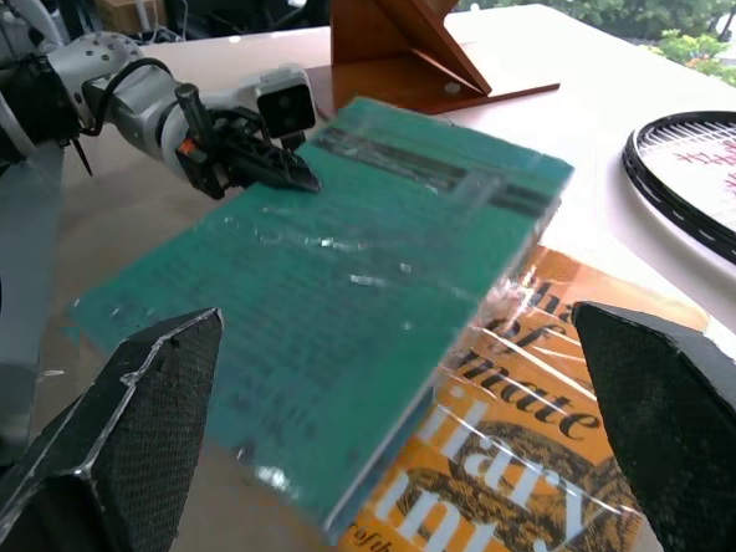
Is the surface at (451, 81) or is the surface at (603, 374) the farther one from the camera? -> The surface at (451, 81).
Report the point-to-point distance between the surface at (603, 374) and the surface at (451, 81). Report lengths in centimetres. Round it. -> 52 cm.
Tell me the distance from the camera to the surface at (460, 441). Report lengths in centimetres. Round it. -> 21 cm.
